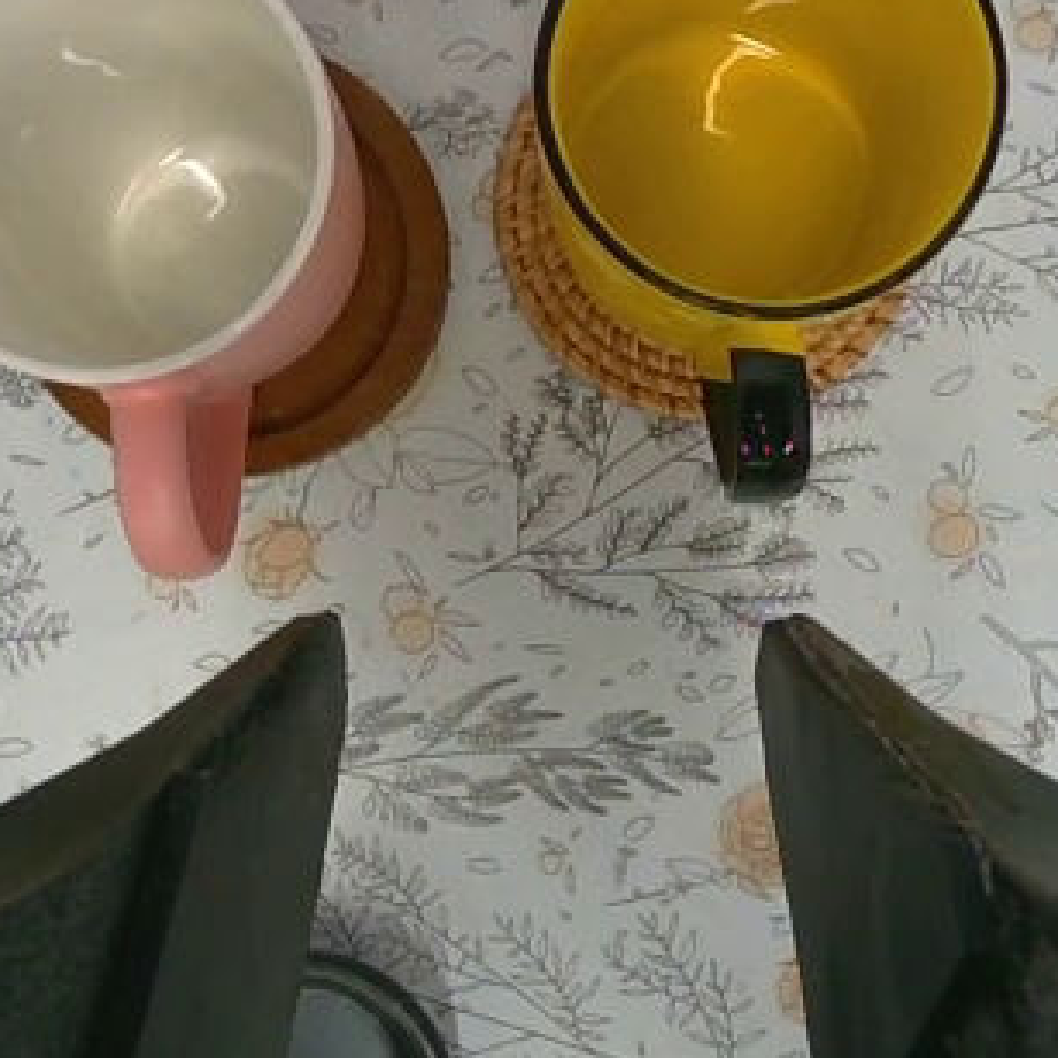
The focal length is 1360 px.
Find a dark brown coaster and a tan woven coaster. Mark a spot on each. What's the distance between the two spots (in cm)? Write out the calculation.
Dark brown coaster: pixel (349, 384), depth ≈ 33.1 cm
Tan woven coaster: pixel (656, 377), depth ≈ 33.6 cm
Gap across the image ≈ 7.5 cm
Depth gap = 33.6 − 33.1 = 0.5 cm
Total distance = √(gap across the image² + depth gap²) = √(7.5² + 0.5²) = 7.5 cm
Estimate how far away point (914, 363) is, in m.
0.34
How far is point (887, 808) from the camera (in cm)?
9.2
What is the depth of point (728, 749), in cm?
34.0
